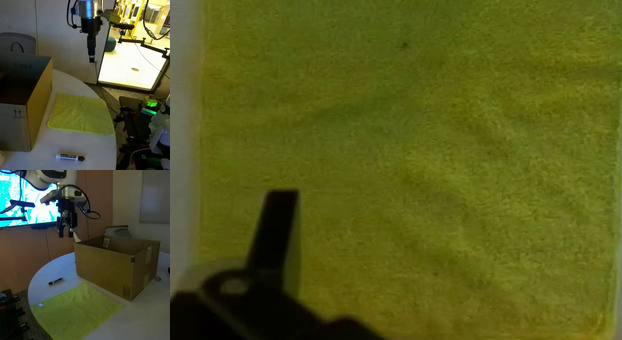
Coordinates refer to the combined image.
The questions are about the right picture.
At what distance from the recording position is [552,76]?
0.52 meters

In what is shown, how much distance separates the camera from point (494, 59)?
0.52m

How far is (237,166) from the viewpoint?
551 mm

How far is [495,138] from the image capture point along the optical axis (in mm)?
530

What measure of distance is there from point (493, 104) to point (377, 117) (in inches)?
3.41

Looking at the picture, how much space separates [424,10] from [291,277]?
399mm

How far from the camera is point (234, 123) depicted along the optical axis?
544 mm

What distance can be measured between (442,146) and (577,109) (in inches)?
3.99

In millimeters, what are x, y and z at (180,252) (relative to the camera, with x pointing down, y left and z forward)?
(66, 174, 569)

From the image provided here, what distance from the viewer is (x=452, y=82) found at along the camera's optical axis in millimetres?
524

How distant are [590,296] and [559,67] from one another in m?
0.17

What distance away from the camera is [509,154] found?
532 millimetres

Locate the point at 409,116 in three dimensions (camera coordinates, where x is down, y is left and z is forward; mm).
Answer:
(-41, -10, 531)

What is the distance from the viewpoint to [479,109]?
0.53 m
